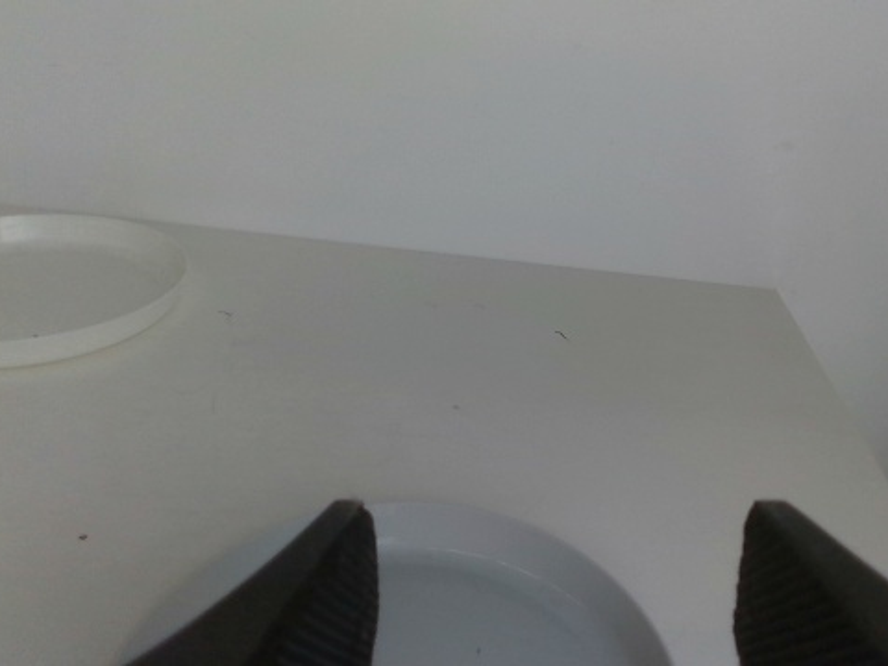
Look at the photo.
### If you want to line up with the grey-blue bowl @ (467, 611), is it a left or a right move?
left

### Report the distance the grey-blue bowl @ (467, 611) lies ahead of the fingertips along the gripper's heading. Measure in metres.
about 0.165 meters

